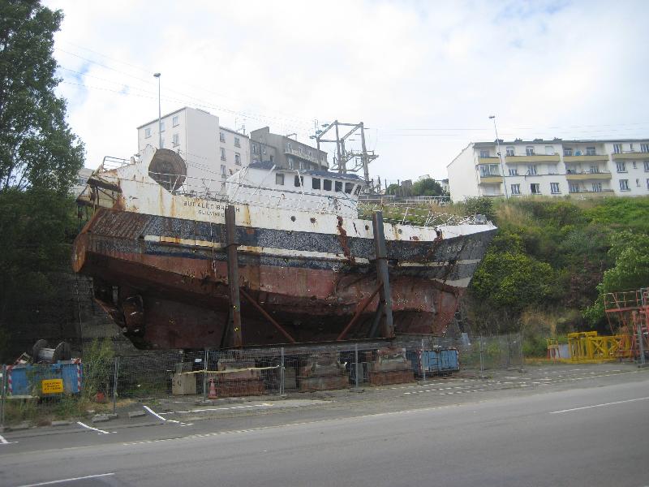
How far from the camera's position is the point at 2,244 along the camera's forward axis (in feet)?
55.6

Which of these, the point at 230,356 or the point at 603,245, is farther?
the point at 603,245

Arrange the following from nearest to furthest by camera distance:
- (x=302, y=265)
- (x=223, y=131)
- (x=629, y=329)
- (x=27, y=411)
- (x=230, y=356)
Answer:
1. (x=27, y=411)
2. (x=230, y=356)
3. (x=302, y=265)
4. (x=629, y=329)
5. (x=223, y=131)

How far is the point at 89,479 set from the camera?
17.0 feet

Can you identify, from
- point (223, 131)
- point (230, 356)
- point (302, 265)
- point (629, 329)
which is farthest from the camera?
point (223, 131)

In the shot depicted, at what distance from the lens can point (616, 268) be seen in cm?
2416

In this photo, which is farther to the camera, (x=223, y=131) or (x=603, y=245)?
(x=223, y=131)

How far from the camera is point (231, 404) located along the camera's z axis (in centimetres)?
1270

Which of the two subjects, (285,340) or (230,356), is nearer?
(230,356)

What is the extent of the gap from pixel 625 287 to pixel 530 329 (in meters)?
5.07

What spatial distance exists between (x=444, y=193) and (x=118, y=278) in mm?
45281

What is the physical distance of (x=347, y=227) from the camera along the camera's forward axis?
18.9 metres

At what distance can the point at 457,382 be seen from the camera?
16.2m

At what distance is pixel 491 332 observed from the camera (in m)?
27.8

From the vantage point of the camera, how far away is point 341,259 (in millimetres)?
18531

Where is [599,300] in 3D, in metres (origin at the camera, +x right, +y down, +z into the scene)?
(12.85, 2.67, 25.02)

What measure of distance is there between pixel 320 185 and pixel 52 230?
965 cm

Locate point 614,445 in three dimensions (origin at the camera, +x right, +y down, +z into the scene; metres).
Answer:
(3.18, 2.21, 5.88)

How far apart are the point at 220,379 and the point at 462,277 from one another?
11716 millimetres

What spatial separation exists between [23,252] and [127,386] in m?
6.44

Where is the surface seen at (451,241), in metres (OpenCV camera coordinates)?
(5.01, -0.08, 21.16)

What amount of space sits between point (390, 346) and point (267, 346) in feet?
12.9

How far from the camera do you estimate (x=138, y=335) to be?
16766mm
